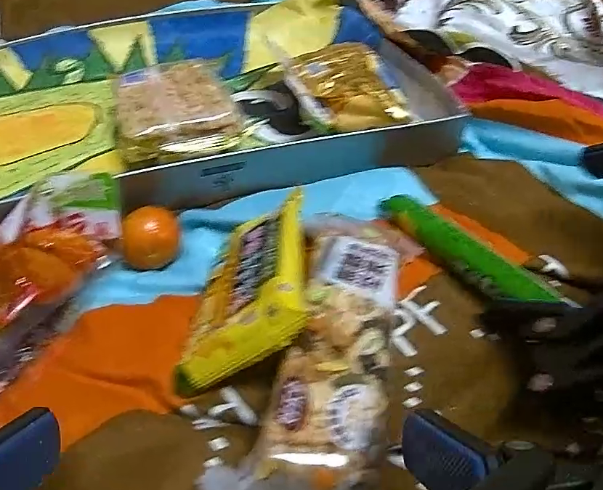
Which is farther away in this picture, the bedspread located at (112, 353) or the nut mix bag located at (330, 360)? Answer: bedspread
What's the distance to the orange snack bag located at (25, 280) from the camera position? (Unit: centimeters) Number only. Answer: 20.3
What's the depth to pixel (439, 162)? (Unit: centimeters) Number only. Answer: 34.0
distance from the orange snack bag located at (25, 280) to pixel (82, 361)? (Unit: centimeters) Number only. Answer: 4.2
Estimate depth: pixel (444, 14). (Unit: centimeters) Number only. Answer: 46.0
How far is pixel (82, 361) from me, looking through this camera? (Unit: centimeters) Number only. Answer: 20.0
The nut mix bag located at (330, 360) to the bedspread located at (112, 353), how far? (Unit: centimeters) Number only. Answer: 9.1
